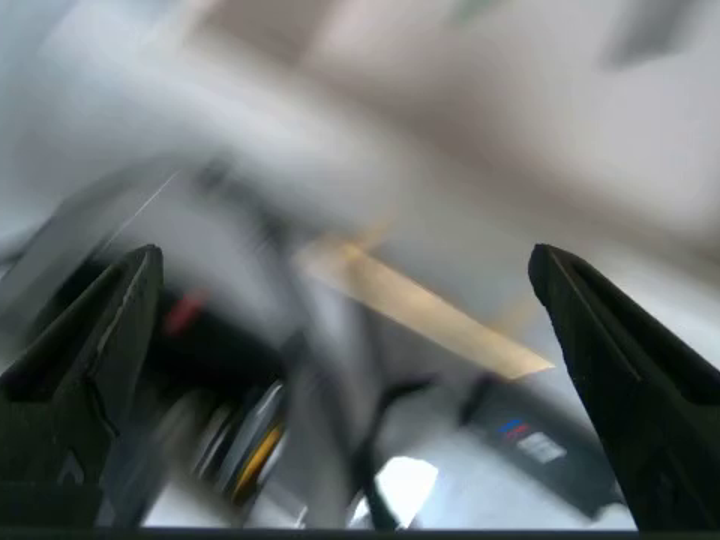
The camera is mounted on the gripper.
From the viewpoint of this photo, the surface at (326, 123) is 83.7 cm away.
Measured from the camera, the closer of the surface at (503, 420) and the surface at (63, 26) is the surface at (503, 420).
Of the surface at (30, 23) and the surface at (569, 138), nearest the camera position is the surface at (569, 138).
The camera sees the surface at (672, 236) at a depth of 75.9 cm.
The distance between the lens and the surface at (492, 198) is 79.4 cm.
